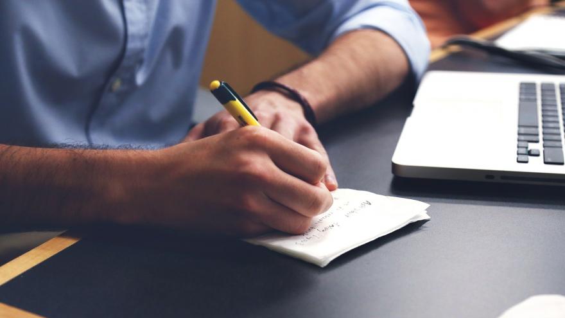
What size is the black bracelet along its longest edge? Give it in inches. 2.7 in
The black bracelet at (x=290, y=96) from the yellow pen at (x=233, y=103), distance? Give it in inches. 7.8 in
